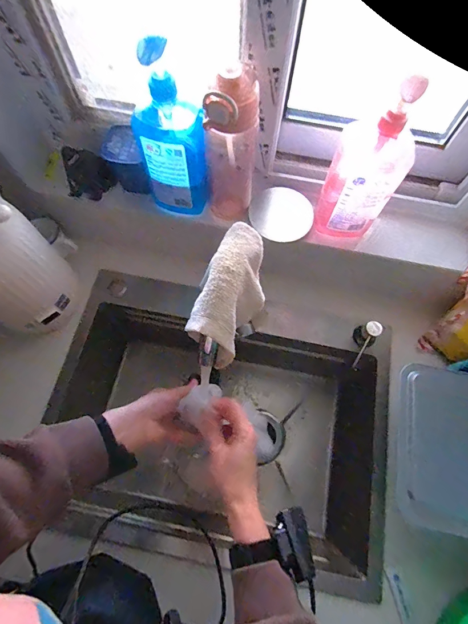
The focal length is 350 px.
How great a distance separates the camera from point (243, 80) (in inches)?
15.75

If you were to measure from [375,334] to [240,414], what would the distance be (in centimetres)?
31.5

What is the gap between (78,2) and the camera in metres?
0.546

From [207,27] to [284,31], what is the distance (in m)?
0.373

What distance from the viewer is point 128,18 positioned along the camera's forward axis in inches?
23.92

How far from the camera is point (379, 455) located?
623 millimetres

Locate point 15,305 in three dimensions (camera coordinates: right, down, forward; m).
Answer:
(-0.407, -0.012, 0.648)

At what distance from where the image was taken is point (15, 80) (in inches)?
20.75

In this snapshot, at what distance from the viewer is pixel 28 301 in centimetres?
65.9

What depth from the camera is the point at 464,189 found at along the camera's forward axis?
0.587m

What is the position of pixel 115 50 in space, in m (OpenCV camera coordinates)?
(-0.217, -0.478, 0.635)

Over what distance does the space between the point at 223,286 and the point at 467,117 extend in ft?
1.594

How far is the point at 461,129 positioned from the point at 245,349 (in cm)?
57.9

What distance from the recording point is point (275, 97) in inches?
18.89

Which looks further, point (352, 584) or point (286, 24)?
point (352, 584)

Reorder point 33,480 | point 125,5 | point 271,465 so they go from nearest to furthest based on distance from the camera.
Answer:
point 33,480 < point 125,5 < point 271,465

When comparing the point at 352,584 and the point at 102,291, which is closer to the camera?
the point at 352,584

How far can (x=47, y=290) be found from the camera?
661 mm

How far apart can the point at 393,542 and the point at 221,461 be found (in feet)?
1.157

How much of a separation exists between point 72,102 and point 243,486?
64.2cm

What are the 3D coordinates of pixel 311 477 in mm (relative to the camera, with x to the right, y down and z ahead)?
(175, 372, 780)

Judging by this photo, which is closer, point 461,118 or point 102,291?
point 461,118

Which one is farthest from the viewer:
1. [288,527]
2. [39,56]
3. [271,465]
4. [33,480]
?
[271,465]
